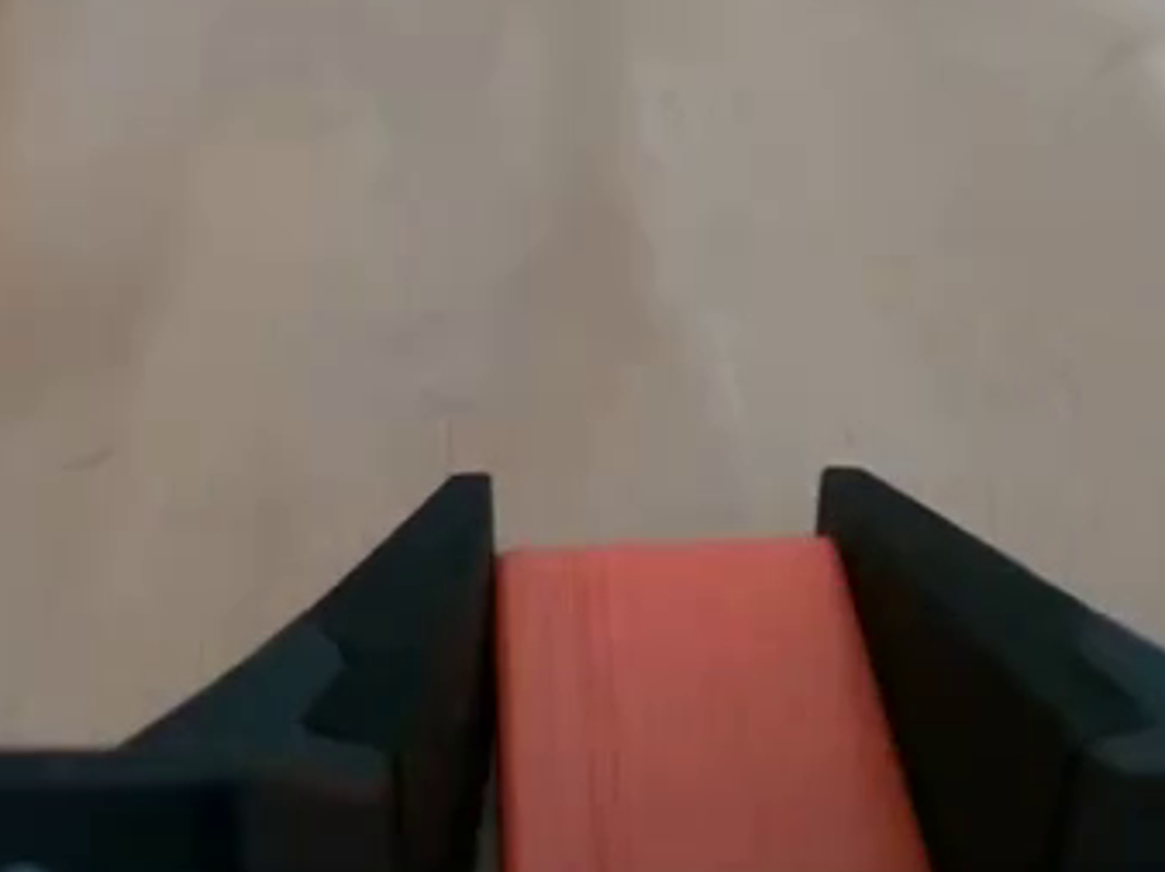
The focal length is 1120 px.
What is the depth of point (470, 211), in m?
0.151
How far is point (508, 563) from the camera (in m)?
0.098
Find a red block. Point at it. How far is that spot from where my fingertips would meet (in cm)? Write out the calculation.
Where the fingertips would meet: at (641, 520), depth ≈ 10.9 cm
Red block: at (701, 735), depth ≈ 8.5 cm
Forward = object depth − fingertip depth = 8.5 − 10.9 = -2.4 cm
Right of the fingertips ≈ 0.2 cm
Down from the fingertips ≈ 1.2 cm
Straight-line distance = √(forward² + right² + down²) = √((-2.4)² + 0.2² + 1.2²) = 2.7 cm
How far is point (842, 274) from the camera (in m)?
0.137
